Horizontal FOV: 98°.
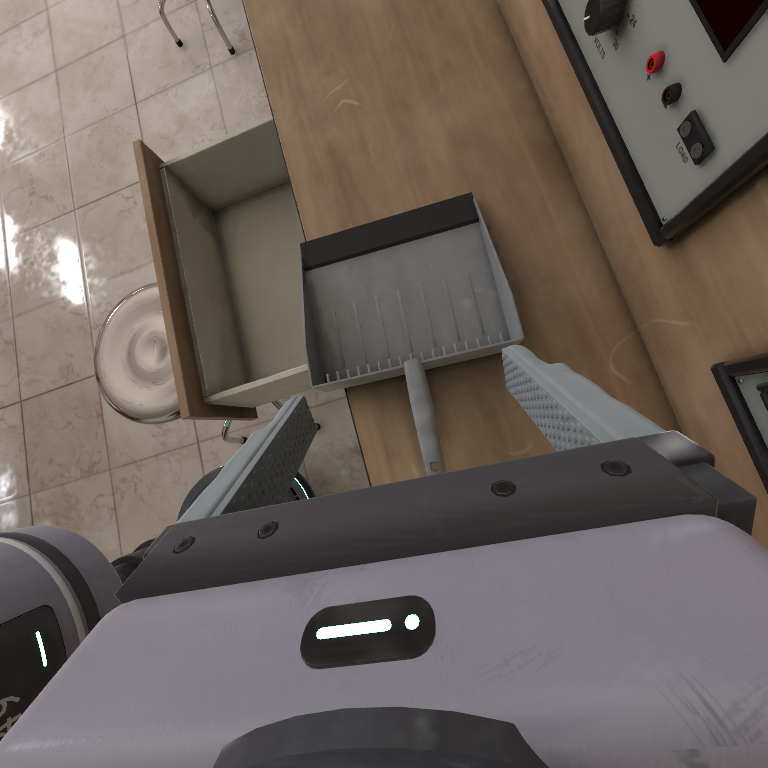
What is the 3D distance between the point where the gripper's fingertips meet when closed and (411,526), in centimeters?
12.6

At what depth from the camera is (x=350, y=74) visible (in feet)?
1.59

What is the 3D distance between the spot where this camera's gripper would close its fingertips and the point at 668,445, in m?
0.12

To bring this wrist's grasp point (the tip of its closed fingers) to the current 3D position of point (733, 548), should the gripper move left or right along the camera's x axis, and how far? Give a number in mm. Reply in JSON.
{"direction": "right", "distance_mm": 34}

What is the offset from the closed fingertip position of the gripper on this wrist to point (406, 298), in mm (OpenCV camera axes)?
(18, -115, 240)

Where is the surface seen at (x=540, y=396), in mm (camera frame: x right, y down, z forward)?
(59, 5, 125)

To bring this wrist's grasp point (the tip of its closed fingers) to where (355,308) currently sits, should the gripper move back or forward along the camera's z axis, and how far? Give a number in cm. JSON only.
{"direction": "forward", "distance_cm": 25.0}

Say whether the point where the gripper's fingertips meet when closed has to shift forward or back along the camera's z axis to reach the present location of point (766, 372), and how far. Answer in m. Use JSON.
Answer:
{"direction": "forward", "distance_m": 0.057}

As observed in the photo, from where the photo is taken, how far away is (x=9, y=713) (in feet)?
1.06

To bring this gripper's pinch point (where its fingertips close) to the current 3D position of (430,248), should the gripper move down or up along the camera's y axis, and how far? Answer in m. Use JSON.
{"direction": "up", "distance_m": 0.180}

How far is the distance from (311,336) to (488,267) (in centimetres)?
23.9

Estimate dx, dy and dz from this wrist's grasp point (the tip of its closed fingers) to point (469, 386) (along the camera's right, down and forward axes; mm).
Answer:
(93, -1, 218)

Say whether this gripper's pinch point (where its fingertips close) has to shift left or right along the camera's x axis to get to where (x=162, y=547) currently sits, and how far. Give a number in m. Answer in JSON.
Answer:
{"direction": "left", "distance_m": 0.062}

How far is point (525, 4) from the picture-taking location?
399mm

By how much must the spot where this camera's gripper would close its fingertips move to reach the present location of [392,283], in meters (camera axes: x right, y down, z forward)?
(0.000, -0.136, 0.246)

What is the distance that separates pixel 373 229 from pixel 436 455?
31.0 cm

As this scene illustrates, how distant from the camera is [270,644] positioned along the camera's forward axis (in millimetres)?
47

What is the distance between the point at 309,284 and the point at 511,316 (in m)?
0.27

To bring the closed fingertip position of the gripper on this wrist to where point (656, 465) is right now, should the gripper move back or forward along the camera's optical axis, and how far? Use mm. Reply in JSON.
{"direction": "back", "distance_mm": 125}

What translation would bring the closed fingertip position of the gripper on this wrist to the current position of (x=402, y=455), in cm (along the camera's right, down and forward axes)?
(1.2, 8.4, 22.1)
